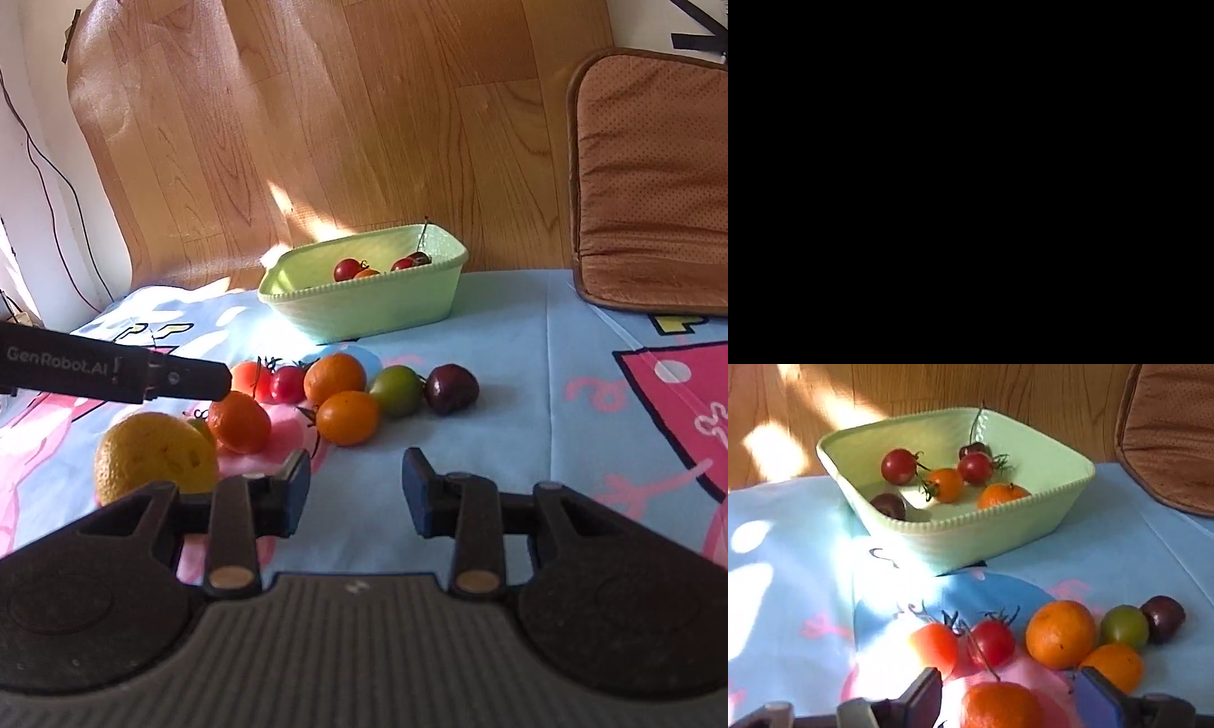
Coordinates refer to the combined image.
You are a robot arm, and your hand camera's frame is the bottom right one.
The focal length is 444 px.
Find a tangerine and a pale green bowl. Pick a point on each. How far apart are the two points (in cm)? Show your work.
Tangerine: pixel (1002, 715), depth ~ 17.9 cm
Pale green bowl: pixel (957, 535), depth ~ 25.7 cm
Difference across the image ~ 8.7 cm
Depth difference = 25.7 - 17.9 = 7.8 cm
Distance = sqrt(difference across the image**2 + depth difference**2) = sqrt(8.7**2 + 7.8**2) = 11.7 cm
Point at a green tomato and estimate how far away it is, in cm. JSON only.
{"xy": [1125, 627], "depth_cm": 23.9}
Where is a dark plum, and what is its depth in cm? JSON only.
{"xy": [1162, 619], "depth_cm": 25.3}
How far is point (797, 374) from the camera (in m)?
0.347
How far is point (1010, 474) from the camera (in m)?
0.388
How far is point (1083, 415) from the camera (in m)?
0.463
